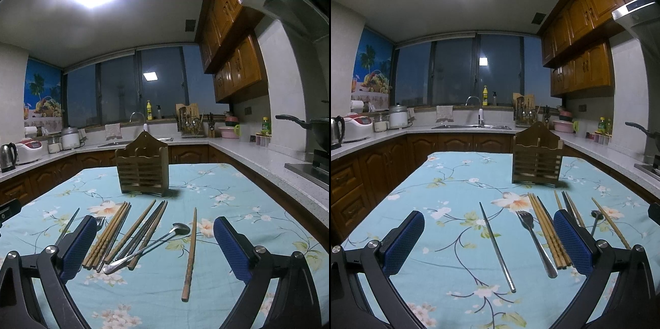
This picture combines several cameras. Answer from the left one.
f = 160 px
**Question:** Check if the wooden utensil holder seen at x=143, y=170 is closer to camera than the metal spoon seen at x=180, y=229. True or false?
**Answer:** false

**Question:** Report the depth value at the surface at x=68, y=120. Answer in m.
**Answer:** 2.195

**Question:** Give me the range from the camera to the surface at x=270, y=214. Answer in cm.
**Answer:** 28.7

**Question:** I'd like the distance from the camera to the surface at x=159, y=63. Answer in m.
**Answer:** 1.966

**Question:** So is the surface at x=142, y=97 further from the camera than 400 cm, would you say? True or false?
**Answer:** false

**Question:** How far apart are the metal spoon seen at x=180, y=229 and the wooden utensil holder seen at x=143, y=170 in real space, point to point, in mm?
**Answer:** 212

